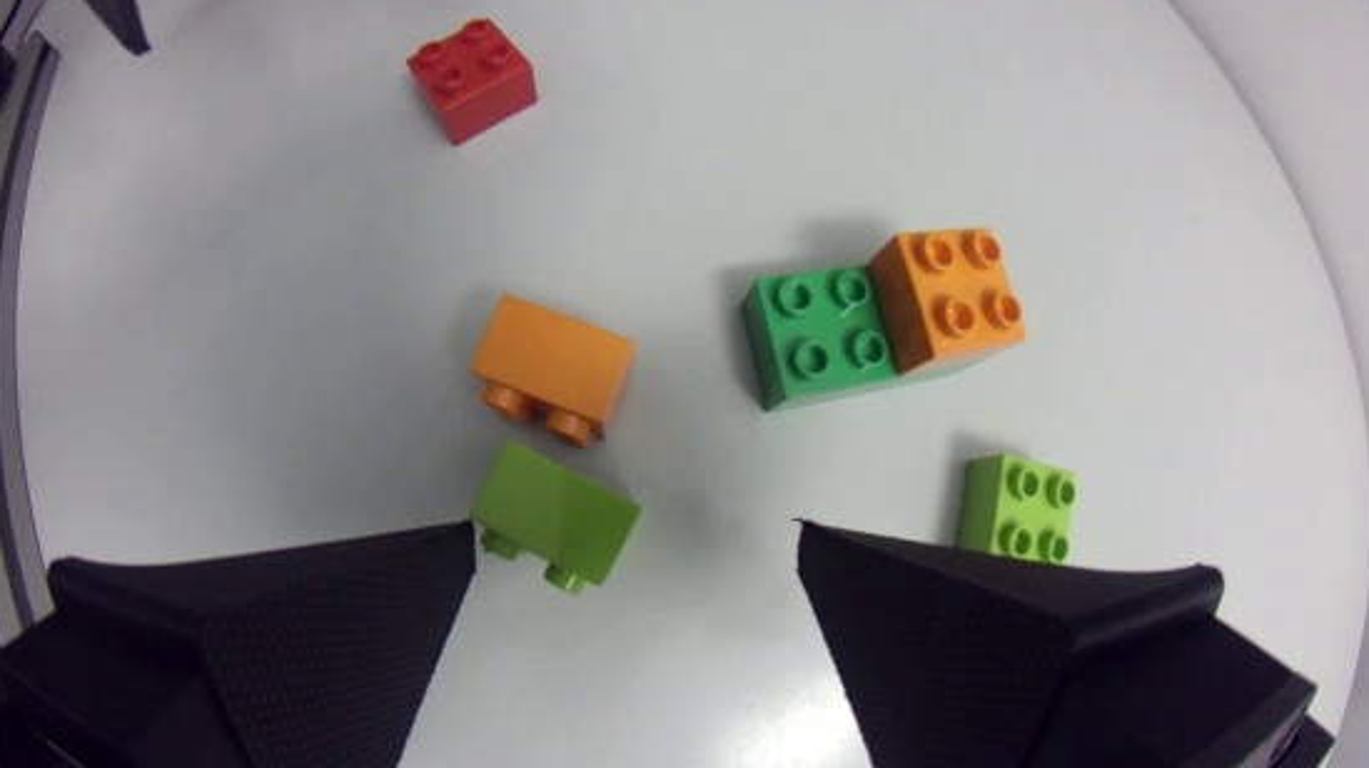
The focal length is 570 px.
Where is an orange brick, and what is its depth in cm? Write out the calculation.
Location: (552, 360)
Edges: (479, 343), (616, 398)
Apparent size = √((616 − 479)² + (398 − 343)²) = 148 px
Actual size ≈ 3.2 cm
Depth = focal length × actual size ÷ apparent size = 570 × 3.2 ÷ 148 = 12.3 cm
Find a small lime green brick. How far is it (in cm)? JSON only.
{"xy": [1018, 497], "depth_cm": 12.9}
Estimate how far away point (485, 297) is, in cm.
15.3
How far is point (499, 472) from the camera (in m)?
0.113
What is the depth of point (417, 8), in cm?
17.7
